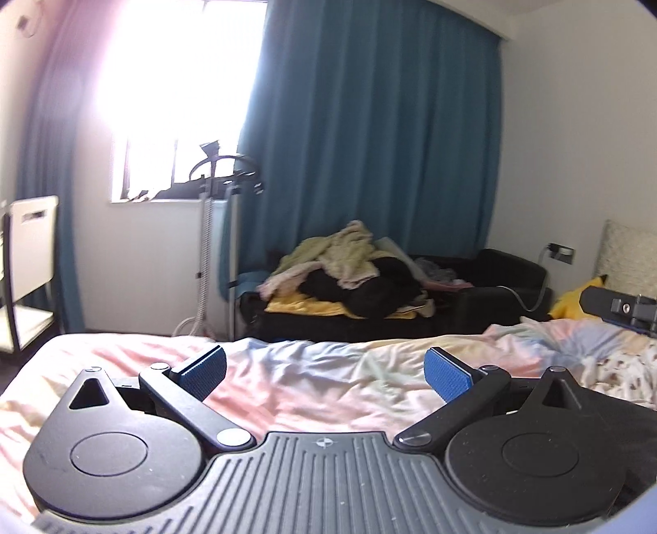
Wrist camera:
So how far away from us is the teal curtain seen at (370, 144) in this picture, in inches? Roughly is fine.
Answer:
61
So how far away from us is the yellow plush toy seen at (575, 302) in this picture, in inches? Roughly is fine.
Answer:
33
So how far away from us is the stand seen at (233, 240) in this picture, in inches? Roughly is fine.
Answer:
49
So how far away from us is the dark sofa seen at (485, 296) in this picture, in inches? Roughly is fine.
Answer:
46
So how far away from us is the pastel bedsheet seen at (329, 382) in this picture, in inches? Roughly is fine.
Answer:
20
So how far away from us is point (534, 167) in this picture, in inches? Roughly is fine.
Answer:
58
